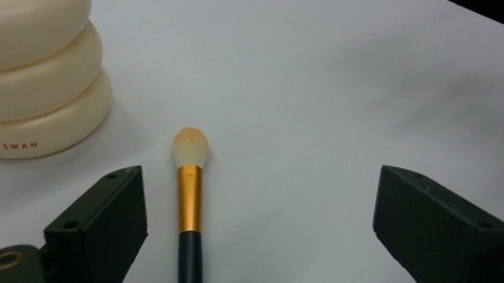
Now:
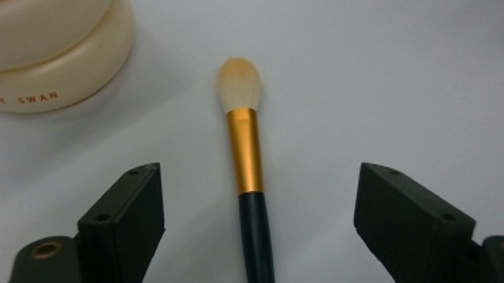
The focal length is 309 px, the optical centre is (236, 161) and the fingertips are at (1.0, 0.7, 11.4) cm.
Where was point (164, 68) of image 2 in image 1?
[131, 132]
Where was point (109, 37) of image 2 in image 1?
[89, 104]
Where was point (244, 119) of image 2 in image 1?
[190, 174]
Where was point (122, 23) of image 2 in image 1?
[101, 95]
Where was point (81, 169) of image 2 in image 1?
[44, 208]
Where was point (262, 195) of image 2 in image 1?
[199, 236]
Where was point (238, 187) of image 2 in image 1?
[180, 227]
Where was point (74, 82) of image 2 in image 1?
[54, 136]
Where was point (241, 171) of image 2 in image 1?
[183, 215]
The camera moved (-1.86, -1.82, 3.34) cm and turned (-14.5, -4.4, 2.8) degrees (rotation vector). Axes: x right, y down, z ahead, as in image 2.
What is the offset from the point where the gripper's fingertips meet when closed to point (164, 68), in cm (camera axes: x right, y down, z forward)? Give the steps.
In image 1: (131, 132)
Lens distortion: small, but the shift is too small to rely on once the turn is undone
Depth ~ 18.3 cm
Right of the camera = (x - centre x) * depth / focal length = (164 - 236) * 18.3 / 309 = -4.3 cm
Down from the camera = (y - centre y) * depth / focal length = (68 - 161) * 18.3 / 309 = -5.5 cm
Offset = (right, down, depth) - fingertips = (-4.3, -5.5, 18.3) - (1.0, 0.7, 11.4) = (-5.3, -6.2, 6.9) cm
If I closed now, would that point be between the fingertips? no
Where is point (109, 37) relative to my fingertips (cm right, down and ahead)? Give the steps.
In image 1: (89, 104)
Lens distortion: small
With the camera's turn undone = (89, 104) rotated by (14.5, 4.4, -2.8) degrees = (102, 28)
Parallax in y = 28 - 37 = -9 px, too small to triangulate
Depth ~ 15.7 cm
Right of the camera = (x - centre x) * depth / focal length = (109 - 236) * 15.7 / 309 = -6.5 cm
Down from the camera = (y - centre y) * depth / focal length = (37 - 161) * 15.7 / 309 = -6.3 cm
Offset = (right, down, depth) - fingertips = (-6.5, -6.3, 15.7) - (1.0, 0.7, 11.4) = (-7.5, -7.0, 4.3) cm
If I closed now, would that point be between the fingertips? no
